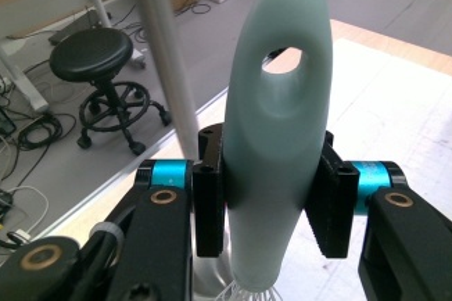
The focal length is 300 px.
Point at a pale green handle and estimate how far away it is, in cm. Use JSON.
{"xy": [276, 103], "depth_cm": 8.0}
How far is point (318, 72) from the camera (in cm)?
7.3
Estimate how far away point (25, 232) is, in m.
1.124
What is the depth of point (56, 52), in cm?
112.6
